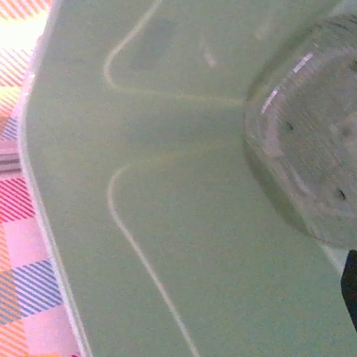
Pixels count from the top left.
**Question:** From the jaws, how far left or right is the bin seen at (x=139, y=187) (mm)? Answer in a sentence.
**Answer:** To line the gripper up with the bin seen at (x=139, y=187), it needs to move 11 mm left.

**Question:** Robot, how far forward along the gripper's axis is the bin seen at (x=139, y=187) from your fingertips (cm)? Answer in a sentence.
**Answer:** The bin seen at (x=139, y=187) lies ahead of the gripper tips, along the gripper axis, by 13.6 cm.

